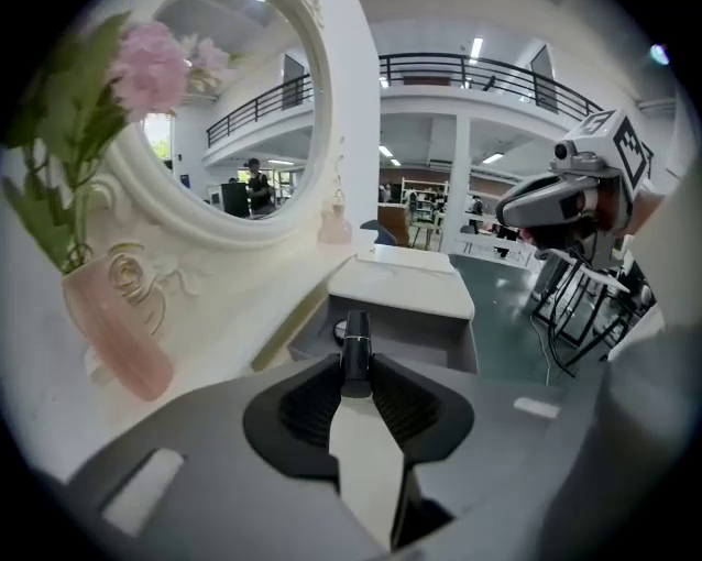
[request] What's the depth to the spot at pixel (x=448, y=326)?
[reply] 246 mm
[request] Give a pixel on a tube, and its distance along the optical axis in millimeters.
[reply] (x=357, y=350), 105 mm
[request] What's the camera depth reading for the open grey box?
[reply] 253 mm
